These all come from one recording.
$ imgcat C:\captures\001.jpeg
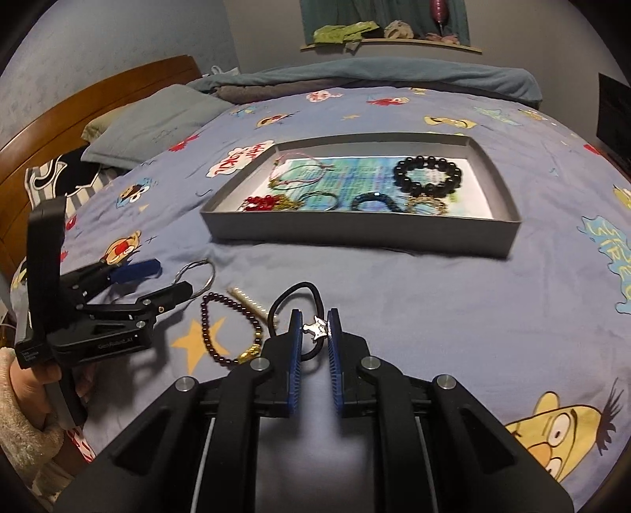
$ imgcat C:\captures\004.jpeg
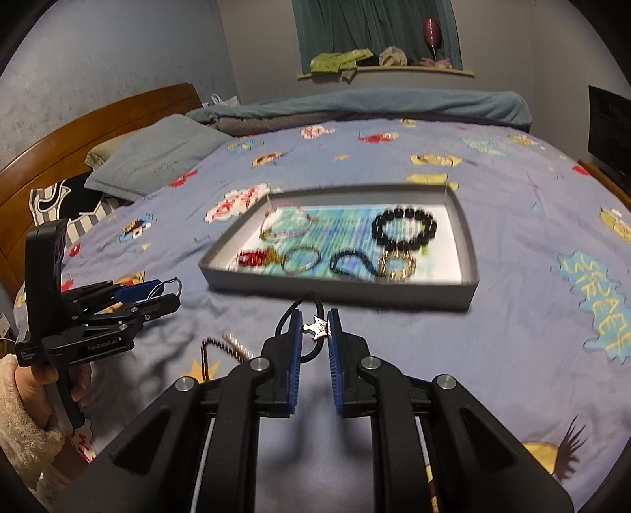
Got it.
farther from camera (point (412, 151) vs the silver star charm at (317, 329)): point (412, 151)
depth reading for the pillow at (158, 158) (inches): 30.8
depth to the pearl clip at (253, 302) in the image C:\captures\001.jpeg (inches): 6.9
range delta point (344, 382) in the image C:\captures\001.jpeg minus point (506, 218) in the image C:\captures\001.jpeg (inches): -3.2
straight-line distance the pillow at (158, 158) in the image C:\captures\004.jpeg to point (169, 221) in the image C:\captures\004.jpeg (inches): 21.3
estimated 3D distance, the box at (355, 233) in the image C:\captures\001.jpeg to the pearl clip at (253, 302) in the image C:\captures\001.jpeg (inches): 3.7
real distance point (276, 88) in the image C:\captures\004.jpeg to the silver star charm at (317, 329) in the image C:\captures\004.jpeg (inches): 97.7
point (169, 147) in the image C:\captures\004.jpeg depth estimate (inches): 33.7
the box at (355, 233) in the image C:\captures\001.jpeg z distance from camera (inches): 7.1
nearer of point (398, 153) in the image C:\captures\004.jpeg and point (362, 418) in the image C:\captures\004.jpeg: point (362, 418) in the image C:\captures\004.jpeg
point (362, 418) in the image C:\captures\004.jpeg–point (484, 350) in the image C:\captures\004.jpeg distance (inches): 4.2
